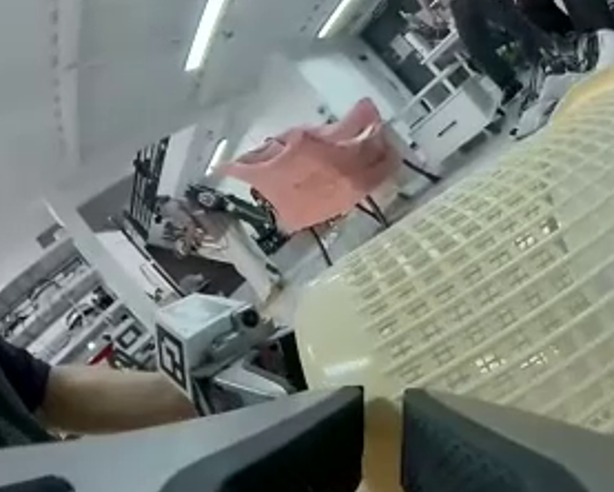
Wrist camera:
How far are the point at column 209, row 43 and the point at column 87, row 107 from each other? [cm] Spell it out.
one hundred fifty-two centimetres

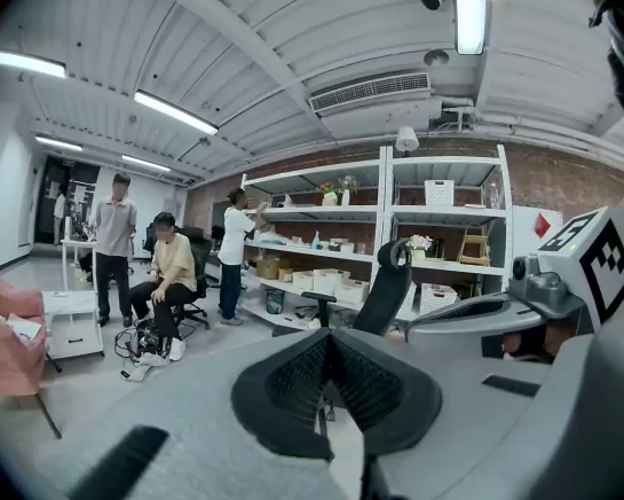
How far are the point at column 207, row 213 and the point at column 286, row 218 from each other? [cm] Spell it out.
three hundred eleven centimetres

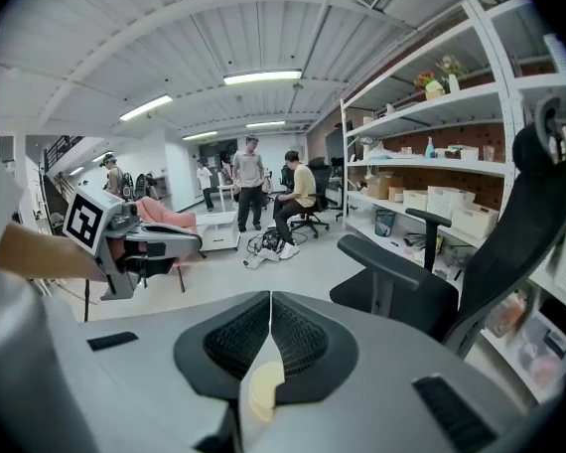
How far are the point at column 313, row 139 and the point at column 212, row 93 from each other? [cm] Spell it out.
three hundred ninety-six centimetres

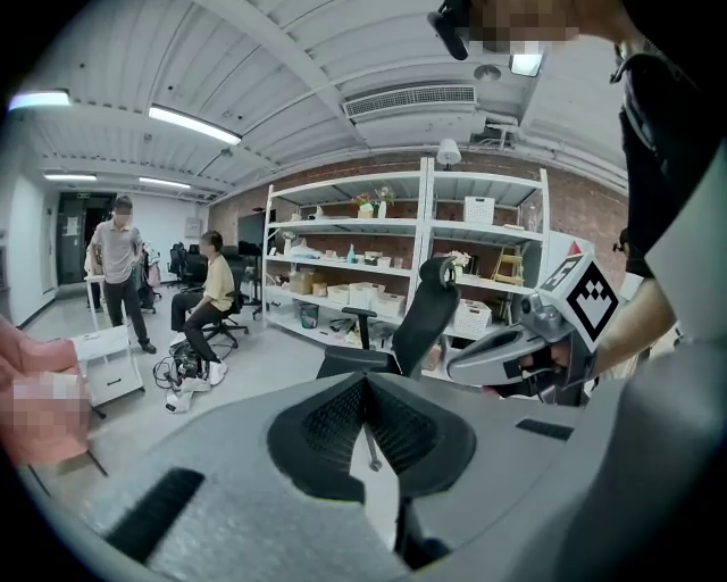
How far are the point at column 267, row 298 and the point at column 382, row 226 from each other? [cm] Spell it out.
one hundred eighty-two centimetres

